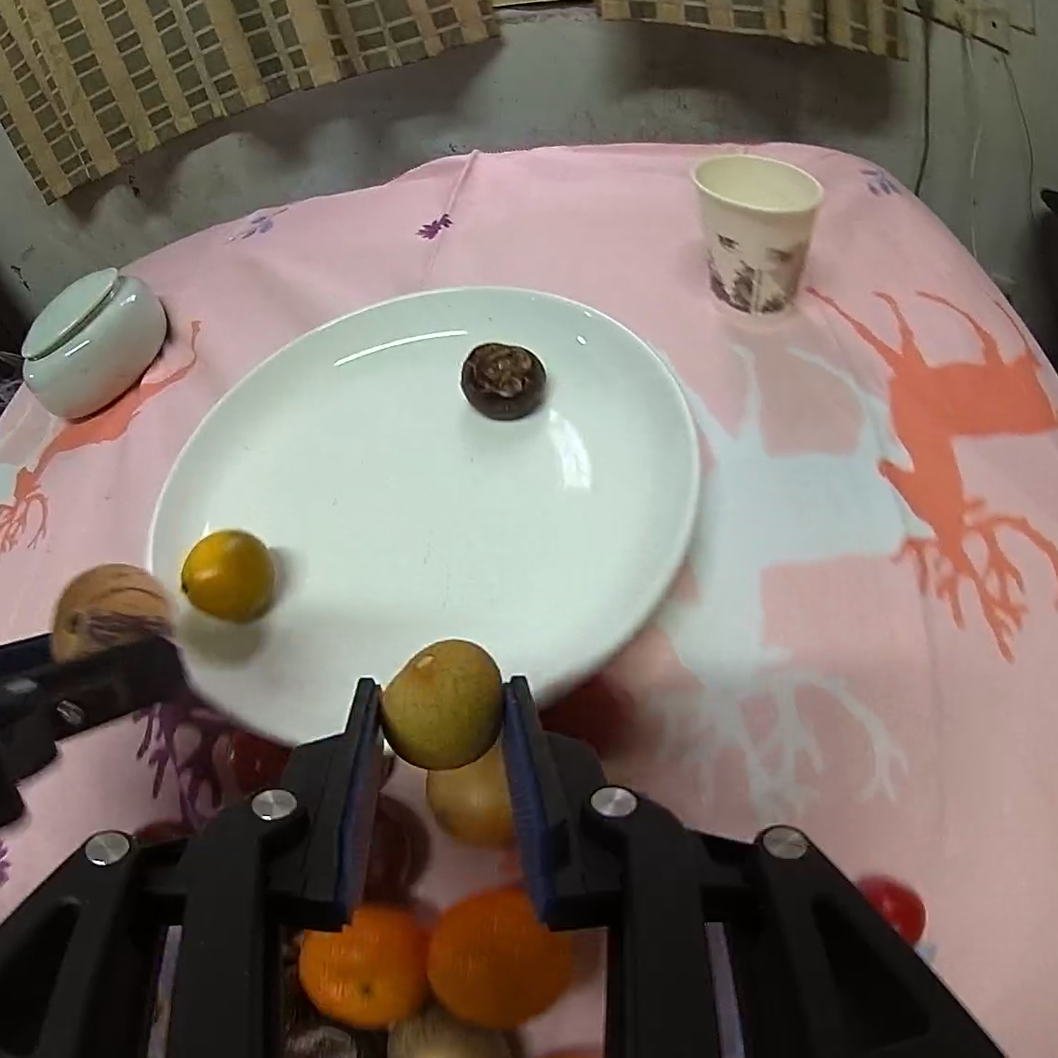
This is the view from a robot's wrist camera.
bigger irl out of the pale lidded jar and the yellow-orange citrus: the pale lidded jar
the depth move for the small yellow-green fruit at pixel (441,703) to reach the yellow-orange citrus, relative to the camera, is farther
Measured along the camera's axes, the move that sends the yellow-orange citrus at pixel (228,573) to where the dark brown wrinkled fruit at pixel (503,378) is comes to 4.6 inches to the right, 3.6 inches up and 1.6 inches forward.
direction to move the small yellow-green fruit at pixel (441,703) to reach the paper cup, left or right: right
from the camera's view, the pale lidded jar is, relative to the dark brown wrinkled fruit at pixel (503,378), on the left.
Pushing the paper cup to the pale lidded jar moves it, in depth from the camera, farther
